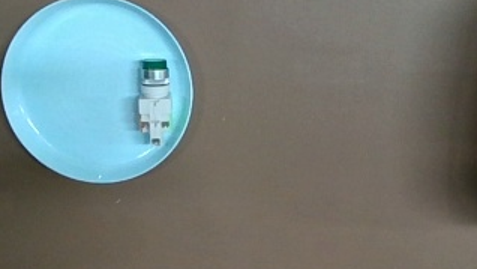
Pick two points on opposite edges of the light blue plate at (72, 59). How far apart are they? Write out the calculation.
True size ≈ 18.6 cm
Edge pixels: (2, 89), (192, 89)
Size in pixels = 192 - 2 = 190 px
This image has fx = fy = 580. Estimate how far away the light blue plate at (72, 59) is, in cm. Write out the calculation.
Distance = focal length · true size / size in pixels = 580 · 18.6 / 190 = 56.8 cm
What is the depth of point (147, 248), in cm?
62.4
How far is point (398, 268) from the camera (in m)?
0.631
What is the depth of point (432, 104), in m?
0.585
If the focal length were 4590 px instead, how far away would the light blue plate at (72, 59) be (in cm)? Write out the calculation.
Distance = focal length · true size / size in pixels = 4590 · 18.6 / 190 = 449.3 cm
